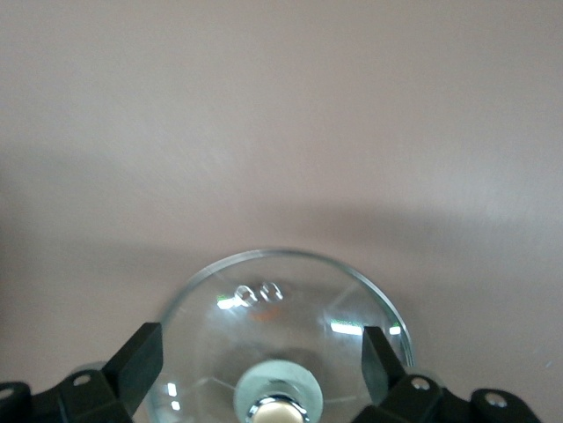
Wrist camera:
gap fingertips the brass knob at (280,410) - 0.117 m
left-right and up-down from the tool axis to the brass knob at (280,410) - right by 0.007 m / down by 0.088 m
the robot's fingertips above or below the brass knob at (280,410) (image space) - above
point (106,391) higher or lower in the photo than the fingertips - lower
